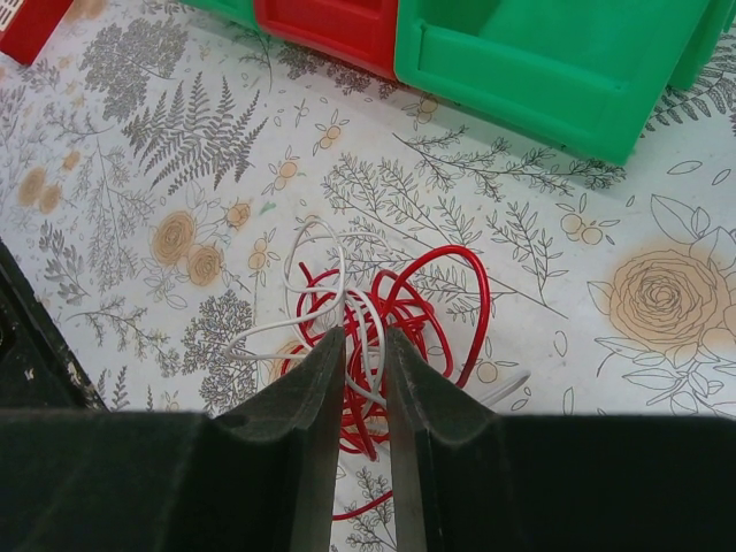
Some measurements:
<question>Is point (498, 154) out past 0.12m from the camera? Yes or no?</question>
<answer>Yes.</answer>
<question>Point (345, 152) is how far from the camera? Answer in metres.</question>
<answer>0.269m.</answer>
<question>From this vantage point, how far off is point (146, 50)? Answer in metres.</question>
<answer>0.397m.</answer>
<question>How far back from the lens is point (452, 171)? Answer in metres.</question>
<answer>0.235m.</answer>
<question>Camera distance of point (707, 349)? Answer in metres.</question>
<answer>0.169m.</answer>
<question>Is point (50, 199) farther from the camera than point (313, 296)? Yes or no?</question>
<answer>Yes.</answer>
<question>Work out how far point (146, 50) is from point (452, 171). Answer in metres.</question>
<answer>0.326m.</answer>
